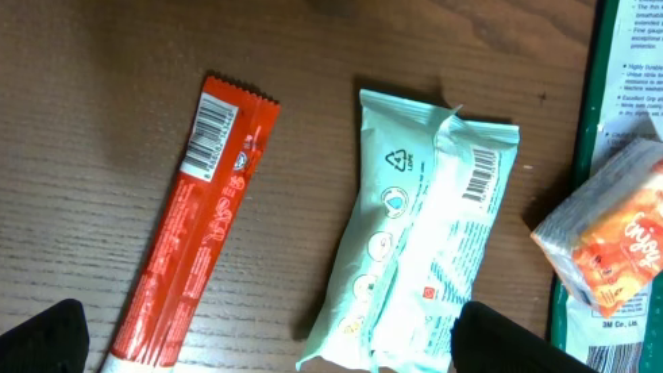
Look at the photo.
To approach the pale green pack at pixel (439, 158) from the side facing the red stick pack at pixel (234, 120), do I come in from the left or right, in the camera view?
left
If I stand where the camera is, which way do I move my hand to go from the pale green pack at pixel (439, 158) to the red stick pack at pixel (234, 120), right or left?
left
